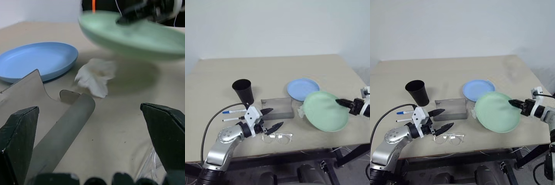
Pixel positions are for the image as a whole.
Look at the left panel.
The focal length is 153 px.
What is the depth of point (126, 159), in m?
0.154
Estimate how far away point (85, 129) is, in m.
0.187
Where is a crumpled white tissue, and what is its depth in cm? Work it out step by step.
Pixel: (95, 77)
Edges: (80, 68), (108, 80)
Span in pixels = √((108 − 80)² + (80 − 68)²) = 30 px
Real span ≈ 5.2 cm
Distance = focal length × real span / span in pixels = 153 × 5.2 / 30 = 26.5 cm
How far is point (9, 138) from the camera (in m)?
0.063
